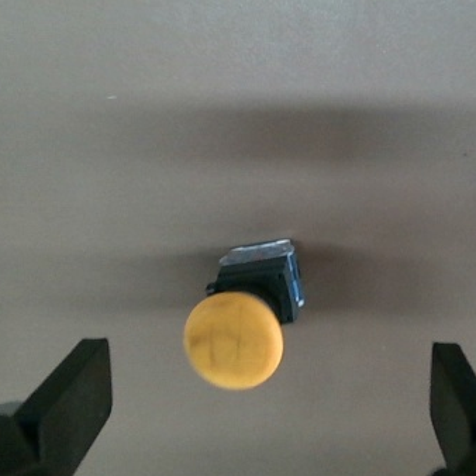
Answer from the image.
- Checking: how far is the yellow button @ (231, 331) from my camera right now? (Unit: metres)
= 0.207
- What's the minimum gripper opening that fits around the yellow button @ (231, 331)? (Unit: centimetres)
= 3.8
